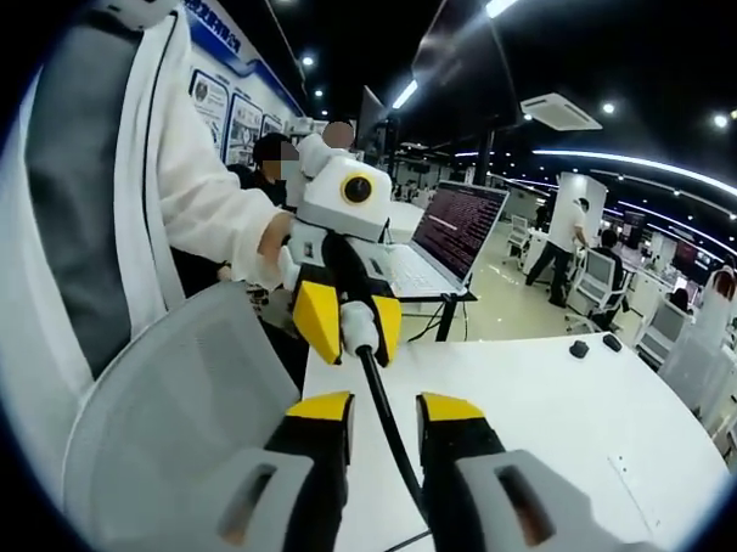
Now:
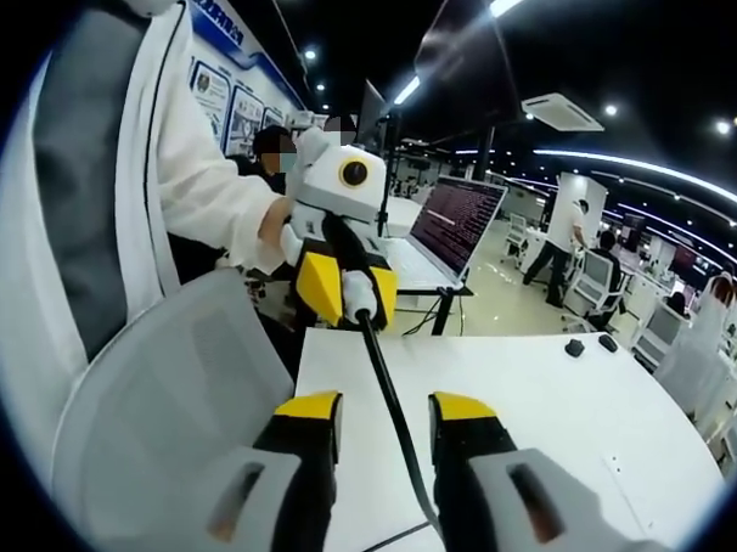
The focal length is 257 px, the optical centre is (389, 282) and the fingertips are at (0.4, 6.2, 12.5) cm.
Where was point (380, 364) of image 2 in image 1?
[378, 388]
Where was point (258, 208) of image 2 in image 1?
[258, 223]
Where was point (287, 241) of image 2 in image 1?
[284, 265]
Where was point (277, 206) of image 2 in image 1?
[278, 221]
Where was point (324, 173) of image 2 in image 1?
[325, 189]
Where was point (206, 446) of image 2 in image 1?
[212, 455]
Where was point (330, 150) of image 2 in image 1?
[331, 164]
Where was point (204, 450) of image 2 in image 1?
[212, 458]
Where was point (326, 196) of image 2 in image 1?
[327, 214]
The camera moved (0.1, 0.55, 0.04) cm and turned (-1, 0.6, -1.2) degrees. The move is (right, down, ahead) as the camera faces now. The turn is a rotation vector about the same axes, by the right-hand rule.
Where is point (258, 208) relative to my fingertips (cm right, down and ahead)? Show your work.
In image 1: (258, 223)
Lens distortion: too large to triangulate
Depth: about 27.2 cm
Right of the camera: about -15.8 cm
Down from the camera: about -8.9 cm
From the fingertips = (right, down, depth) - fingertips = (-15.8, -8.9, 27.2) - (0.4, 6.2, 12.5) = (-16.2, -15.1, 14.7) cm
Between the fingers? no
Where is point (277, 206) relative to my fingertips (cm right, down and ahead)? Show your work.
In image 1: (278, 221)
Lens distortion: small
With the camera's turn undone = (278, 221) rotated by (1, -0.6, 1.2) degrees = (276, 214)
Disparity in y = 214 - 206 = 8 px, too small to triangulate
Depth: about 27.1 cm
Right of the camera: about -13.0 cm
Down from the camera: about -8.9 cm
From the fingertips = (right, down, depth) - fingertips = (-13.0, -8.9, 27.1) - (0.4, 6.2, 12.5) = (-13.4, -15.1, 14.6) cm
Between the fingers? no
